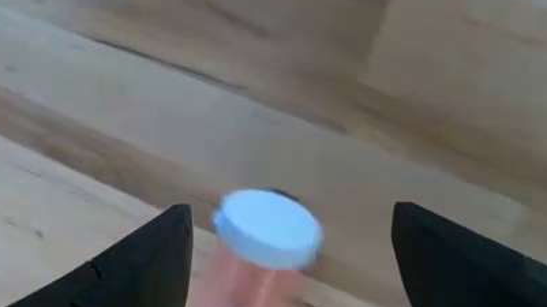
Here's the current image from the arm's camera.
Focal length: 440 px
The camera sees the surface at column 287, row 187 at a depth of 128 mm.
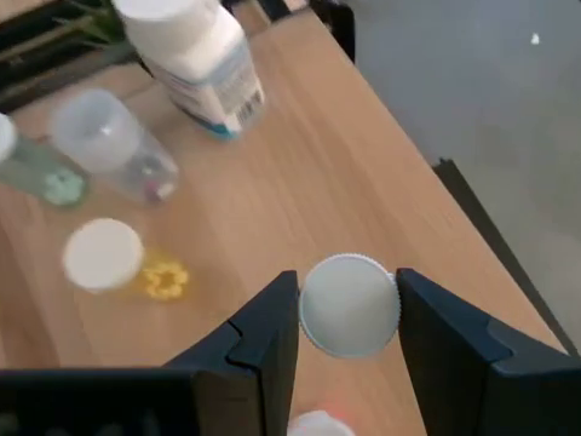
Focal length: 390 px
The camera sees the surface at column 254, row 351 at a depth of 63 mm.
